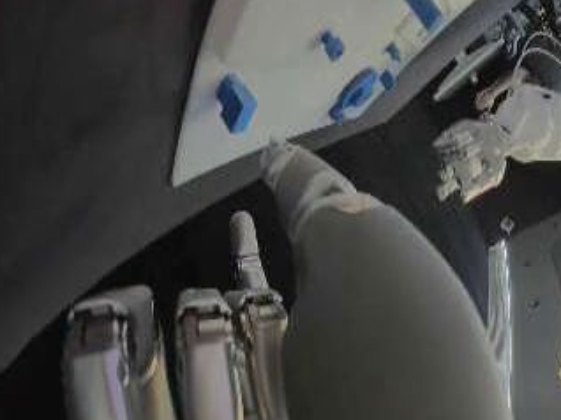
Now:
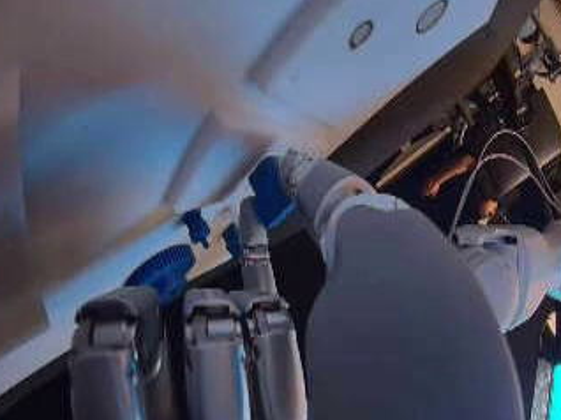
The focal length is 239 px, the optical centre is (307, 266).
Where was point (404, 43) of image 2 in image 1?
out of view
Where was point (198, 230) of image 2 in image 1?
[396, 53]
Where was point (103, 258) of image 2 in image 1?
[364, 51]
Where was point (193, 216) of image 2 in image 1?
[393, 46]
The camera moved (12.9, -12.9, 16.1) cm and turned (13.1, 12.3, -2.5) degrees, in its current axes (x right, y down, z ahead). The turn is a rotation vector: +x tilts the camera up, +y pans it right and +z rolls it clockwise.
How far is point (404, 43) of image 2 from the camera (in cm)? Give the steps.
In image 1: out of view, so can't triangulate
Depth by eye ≈ 10.4 cm
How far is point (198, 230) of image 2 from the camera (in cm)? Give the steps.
In image 1: (396, 53)
Lens distortion: too large to triangulate
Depth by eye ≈ 14.1 cm
